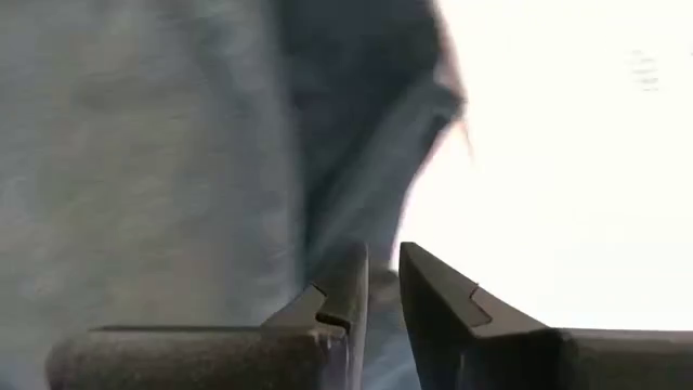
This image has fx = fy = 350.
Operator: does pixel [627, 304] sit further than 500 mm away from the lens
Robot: no
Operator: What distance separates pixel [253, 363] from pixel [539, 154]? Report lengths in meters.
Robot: roughly 0.318 m
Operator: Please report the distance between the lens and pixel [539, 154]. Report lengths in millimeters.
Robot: Its depth is about 295 mm.
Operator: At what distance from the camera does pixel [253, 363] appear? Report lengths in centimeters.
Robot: Depth: 3.4 cm.
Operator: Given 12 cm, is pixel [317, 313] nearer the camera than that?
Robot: yes
